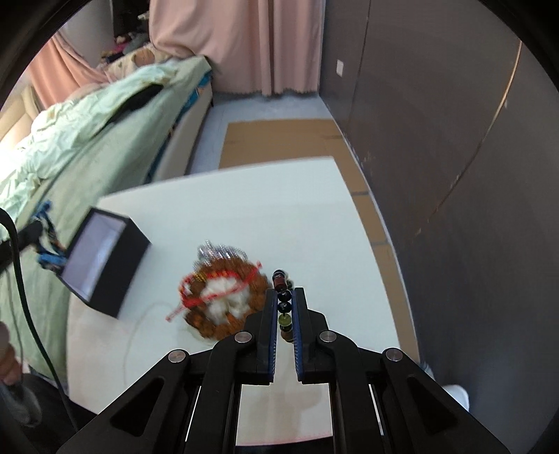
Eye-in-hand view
Can you tell me whether point (168, 232) or point (236, 114) is closer to the camera?
[A] point (168, 232)
[B] point (236, 114)
=> A
Can you tell me whether point (371, 240) or point (115, 283) is closer to the camera?
[A] point (115, 283)
[B] point (371, 240)
=> A
Can you tell me whether point (336, 181) or point (342, 268) is closer to the camera?
[A] point (336, 181)
[B] point (342, 268)
=> B
